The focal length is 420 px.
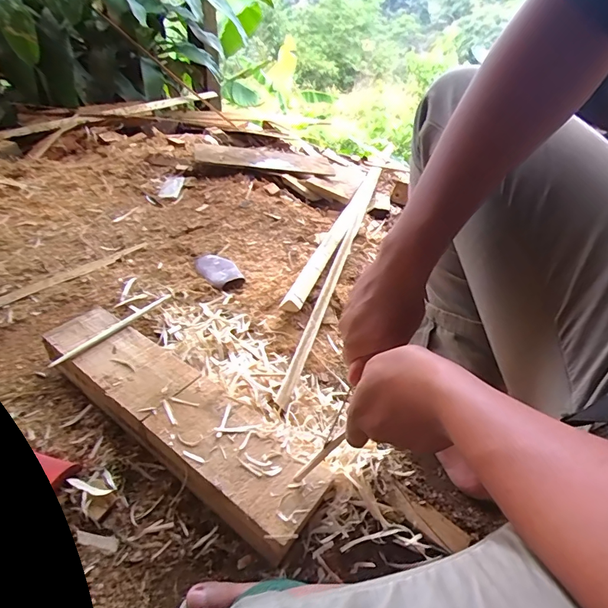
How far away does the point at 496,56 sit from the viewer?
0.336 m

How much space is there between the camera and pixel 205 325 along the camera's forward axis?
0.643 m

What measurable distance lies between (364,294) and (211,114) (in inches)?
52.39

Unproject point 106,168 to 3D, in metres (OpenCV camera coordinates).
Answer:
(-0.491, -0.337, 1.042)

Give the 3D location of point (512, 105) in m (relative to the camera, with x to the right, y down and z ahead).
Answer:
(0.166, -0.158, 0.334)

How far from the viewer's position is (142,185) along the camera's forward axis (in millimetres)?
1016

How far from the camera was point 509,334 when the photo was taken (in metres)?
0.391

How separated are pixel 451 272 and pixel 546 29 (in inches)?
9.08

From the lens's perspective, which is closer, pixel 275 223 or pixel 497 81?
pixel 497 81

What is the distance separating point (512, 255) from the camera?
391 millimetres

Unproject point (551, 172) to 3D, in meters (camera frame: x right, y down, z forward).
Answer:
(0.227, -0.121, 0.385)

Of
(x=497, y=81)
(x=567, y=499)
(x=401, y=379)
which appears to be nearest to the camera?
(x=567, y=499)

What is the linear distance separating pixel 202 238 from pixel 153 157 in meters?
0.390

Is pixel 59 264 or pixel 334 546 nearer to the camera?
pixel 334 546

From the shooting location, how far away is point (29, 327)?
62.8 cm

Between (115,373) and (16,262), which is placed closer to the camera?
(115,373)

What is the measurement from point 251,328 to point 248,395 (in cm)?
14.7

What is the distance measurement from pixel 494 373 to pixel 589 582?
344 millimetres

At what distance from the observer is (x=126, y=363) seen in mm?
528

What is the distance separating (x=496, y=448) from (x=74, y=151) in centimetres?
128.5

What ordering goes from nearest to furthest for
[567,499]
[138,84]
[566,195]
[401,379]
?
[567,499]
[401,379]
[566,195]
[138,84]

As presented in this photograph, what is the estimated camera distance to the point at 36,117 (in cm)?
117.6

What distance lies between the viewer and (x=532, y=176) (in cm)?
38.9
